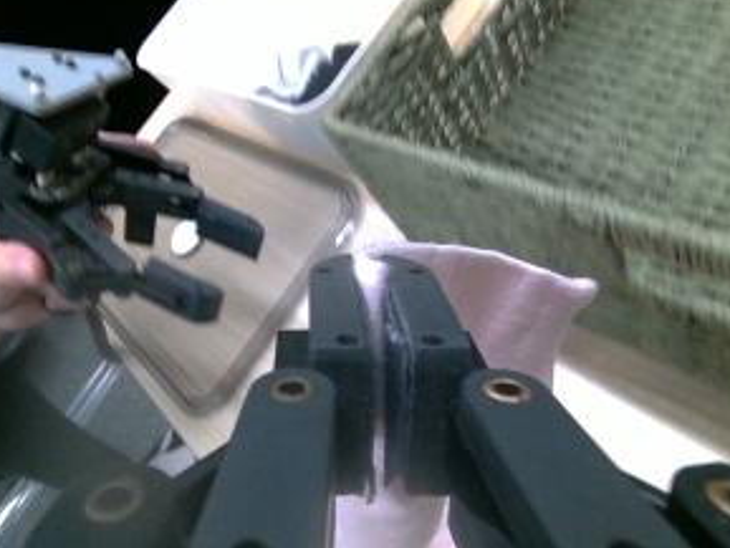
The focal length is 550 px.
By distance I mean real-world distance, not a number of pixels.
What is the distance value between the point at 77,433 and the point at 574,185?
0.539 m

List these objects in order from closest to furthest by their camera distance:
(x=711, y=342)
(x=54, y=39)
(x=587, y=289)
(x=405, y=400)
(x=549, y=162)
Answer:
(x=405, y=400), (x=587, y=289), (x=711, y=342), (x=549, y=162), (x=54, y=39)

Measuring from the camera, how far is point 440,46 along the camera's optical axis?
0.302m

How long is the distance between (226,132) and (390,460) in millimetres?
480

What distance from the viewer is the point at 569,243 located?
0.707 feet

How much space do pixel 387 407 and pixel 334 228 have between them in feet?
1.025

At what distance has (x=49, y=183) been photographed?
0.855 feet

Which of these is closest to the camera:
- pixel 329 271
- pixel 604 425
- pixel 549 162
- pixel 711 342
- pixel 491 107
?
pixel 329 271

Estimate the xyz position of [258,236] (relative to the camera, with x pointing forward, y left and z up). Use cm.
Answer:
(29.4, 5.8, 2.1)

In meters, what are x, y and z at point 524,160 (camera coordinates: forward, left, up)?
(0.343, -0.096, 0.069)

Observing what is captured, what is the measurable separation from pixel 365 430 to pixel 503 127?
1.036 ft

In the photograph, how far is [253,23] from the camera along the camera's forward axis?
1.748 ft

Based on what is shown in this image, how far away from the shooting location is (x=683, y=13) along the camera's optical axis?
338mm

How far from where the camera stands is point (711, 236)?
16.4cm

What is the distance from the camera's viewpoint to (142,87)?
1340 mm

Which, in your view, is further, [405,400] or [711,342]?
[711,342]

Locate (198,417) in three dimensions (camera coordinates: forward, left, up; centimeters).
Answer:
(37.5, 11.6, -10.0)

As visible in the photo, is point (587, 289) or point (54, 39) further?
point (54, 39)

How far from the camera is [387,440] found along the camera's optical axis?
0.090 meters

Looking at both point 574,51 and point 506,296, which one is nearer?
point 506,296

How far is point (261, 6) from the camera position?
53.8cm

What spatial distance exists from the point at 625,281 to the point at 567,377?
0.081 meters

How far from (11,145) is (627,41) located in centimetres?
35.4
